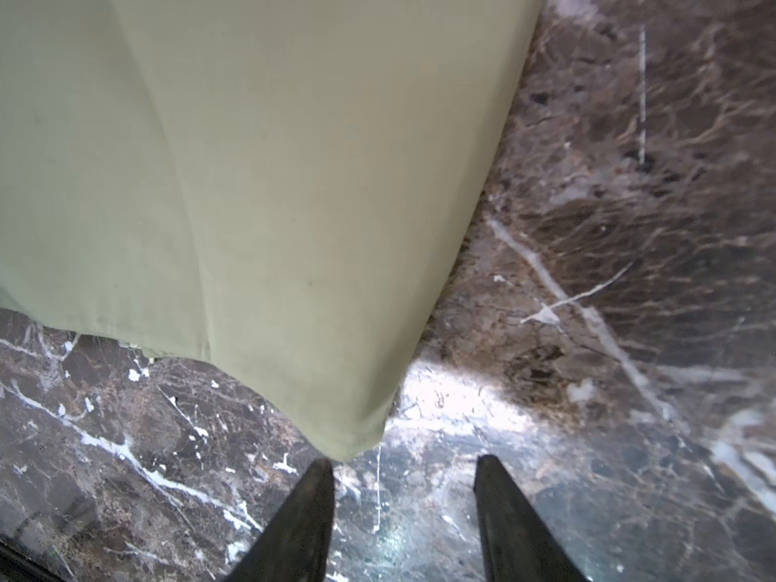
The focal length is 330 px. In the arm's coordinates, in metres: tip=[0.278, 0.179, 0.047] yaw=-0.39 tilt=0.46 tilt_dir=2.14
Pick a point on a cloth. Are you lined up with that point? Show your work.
Cloth: pixel (213, 172)
Where the gripper would land: (437, 407)
Gap right in the picture ≈ -0.086 m
Gap up in the picture ≈ 0.085 m
Picture right, in the arm's axes = (cos(yaw), sin(yaw)) = (cos(-0.39), sin(-0.39)) = (0.925, -0.380)
Picture up, in the arm's axes = (-sin(yaw), cos(yaw)) = (0.380, 0.925)
Move = gap right · picture right + gap up · picture up = -0.086 · (0.925, -0.380) + 0.085 · (0.380, 0.925) = (-0.047, 0.111) m
Target = tip + move = (0.278, 0.179) + (-0.047, 0.111) = (0.231, 0.290) m
Length of the move = √((-0.047)² + 0.111²) = 0.121 m
Lined up (within 0.02 m)? 0.121 ≥ 0.02, so no
